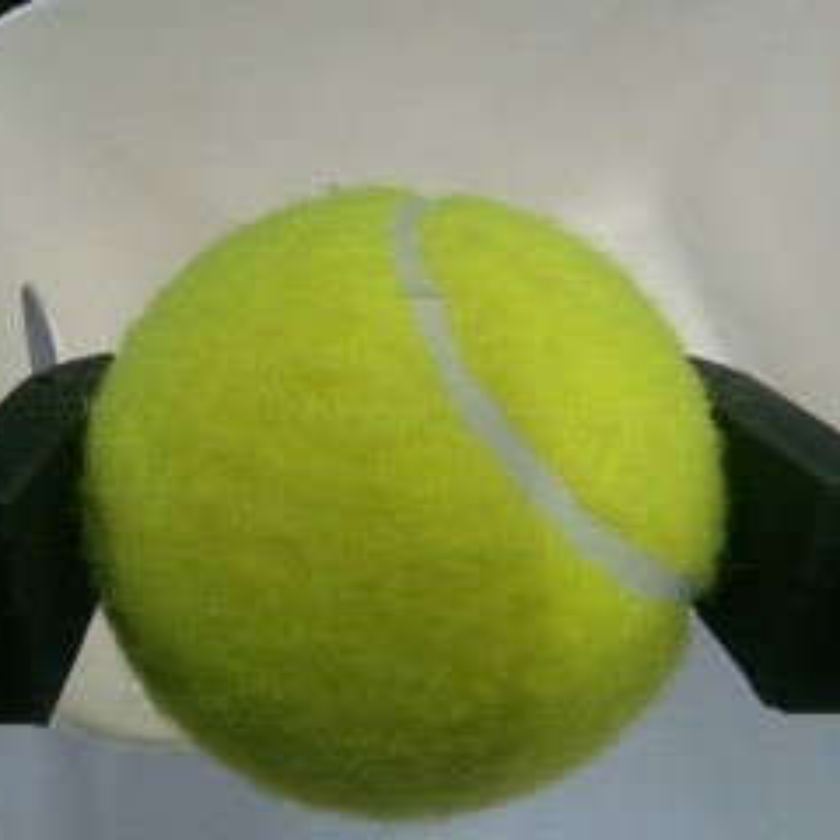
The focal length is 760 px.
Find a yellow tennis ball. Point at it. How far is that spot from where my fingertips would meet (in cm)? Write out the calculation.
Where the fingertips would meet: at (383, 478), depth ~ 11.2 cm
Yellow tennis ball: at (400, 491), depth ~ 6.4 cm
Forward = object depth - fingertip depth = 6.4 - 11.2 = -4.8 cm
Right of the fingertips ~ -0.2 cm
Down from the fingertips ~ -0.2 cm
Straight-line distance = sqrt(forward**2 + right**2 + down**2) = sqrt((-4.8)**2 + (-0.2)**2 + (-0.2)**2) = 4.8 cm
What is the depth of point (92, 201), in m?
0.23
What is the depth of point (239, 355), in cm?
6.9
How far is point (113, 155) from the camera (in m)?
0.23
